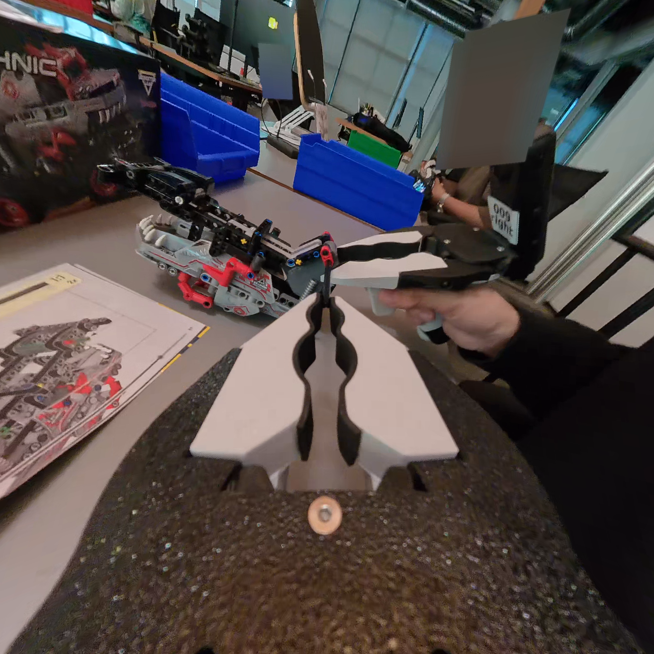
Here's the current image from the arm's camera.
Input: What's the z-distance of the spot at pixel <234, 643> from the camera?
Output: ~3.7cm
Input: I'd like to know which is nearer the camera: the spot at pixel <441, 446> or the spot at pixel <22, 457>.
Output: The spot at pixel <441, 446>
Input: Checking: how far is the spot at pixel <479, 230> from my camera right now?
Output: ~25.6cm
